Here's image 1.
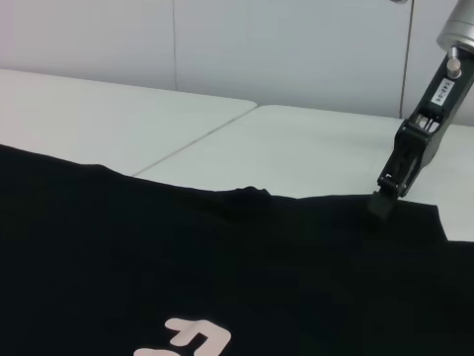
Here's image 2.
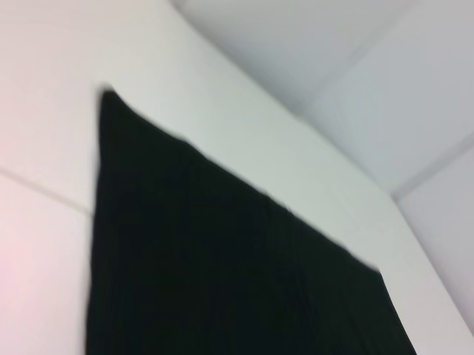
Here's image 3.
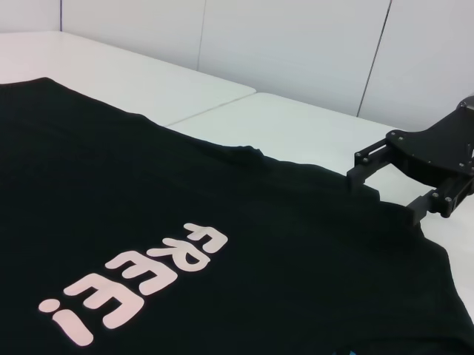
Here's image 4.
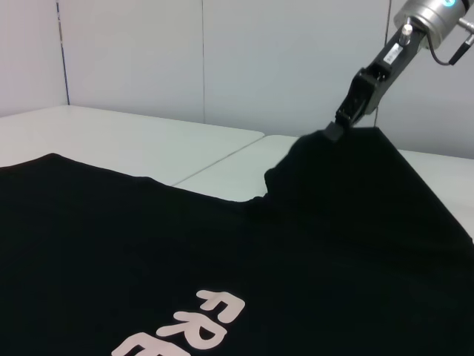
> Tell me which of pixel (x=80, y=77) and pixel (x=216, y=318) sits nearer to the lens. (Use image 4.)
Pixel (x=216, y=318)
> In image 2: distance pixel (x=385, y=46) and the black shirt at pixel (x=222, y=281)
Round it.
30 in
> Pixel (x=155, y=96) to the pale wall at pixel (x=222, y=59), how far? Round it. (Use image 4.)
7 in
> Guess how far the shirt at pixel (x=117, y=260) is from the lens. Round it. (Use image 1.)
18 in
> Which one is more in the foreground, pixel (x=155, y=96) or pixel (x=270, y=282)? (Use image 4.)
Pixel (x=270, y=282)
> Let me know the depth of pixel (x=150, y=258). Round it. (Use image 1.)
18 in
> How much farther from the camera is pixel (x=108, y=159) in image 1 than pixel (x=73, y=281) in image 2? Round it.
15 in
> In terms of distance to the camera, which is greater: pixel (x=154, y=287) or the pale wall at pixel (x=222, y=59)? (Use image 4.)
The pale wall at pixel (x=222, y=59)
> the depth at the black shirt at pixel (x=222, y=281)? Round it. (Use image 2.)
16 in
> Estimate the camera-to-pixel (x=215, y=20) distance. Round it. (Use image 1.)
36 in
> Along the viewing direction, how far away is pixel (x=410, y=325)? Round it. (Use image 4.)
14 in
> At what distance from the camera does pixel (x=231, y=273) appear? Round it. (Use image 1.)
17 in
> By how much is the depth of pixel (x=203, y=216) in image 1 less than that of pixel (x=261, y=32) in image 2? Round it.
15 in
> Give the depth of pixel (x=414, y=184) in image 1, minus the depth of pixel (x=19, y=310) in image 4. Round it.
9 in
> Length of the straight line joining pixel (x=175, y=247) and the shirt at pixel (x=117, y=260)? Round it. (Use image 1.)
2 in
